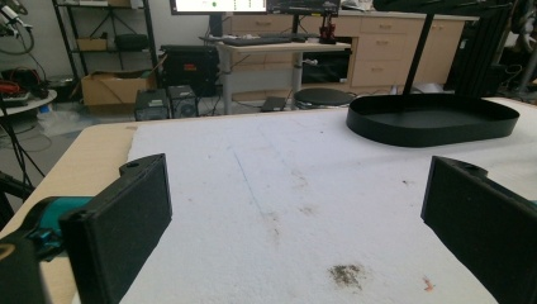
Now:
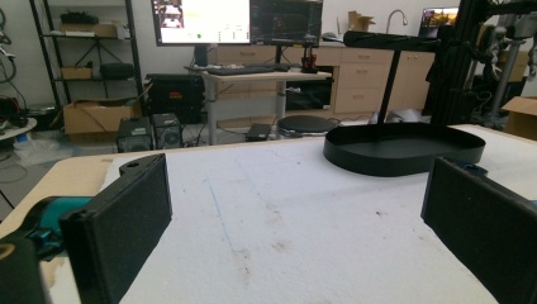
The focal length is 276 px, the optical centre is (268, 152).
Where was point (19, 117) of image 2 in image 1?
[40, 88]
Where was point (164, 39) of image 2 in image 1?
[178, 8]
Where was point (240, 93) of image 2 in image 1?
[255, 65]
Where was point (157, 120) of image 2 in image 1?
[173, 93]
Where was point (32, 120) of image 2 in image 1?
[52, 92]
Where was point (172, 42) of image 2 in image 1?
[187, 11]
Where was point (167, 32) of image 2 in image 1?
[182, 1]
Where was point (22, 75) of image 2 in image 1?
[40, 46]
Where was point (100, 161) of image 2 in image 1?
[124, 128]
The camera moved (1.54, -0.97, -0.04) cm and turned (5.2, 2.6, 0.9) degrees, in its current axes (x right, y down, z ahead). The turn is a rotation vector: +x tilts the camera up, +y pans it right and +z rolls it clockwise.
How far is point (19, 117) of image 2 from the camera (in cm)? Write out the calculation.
Match in image 1: (40, 88)
Lens distortion: small
Without the rotation = (40, 88) rotated by (-5.2, -2.6, -0.9) degrees = (21, 116)
Shift in x = 21 - 19 = 2 px, too small to triangulate
Estimated depth ≈ 226.5 cm
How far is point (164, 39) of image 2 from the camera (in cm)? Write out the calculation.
Match in image 1: (178, 8)
Lens distortion: small
Without the rotation = (178, 8) rotated by (-5.2, -2.6, -0.9) degrees = (166, 38)
Shift in x = 166 - 164 = 2 px, too small to triangulate
Estimated depth ≈ 152.8 cm
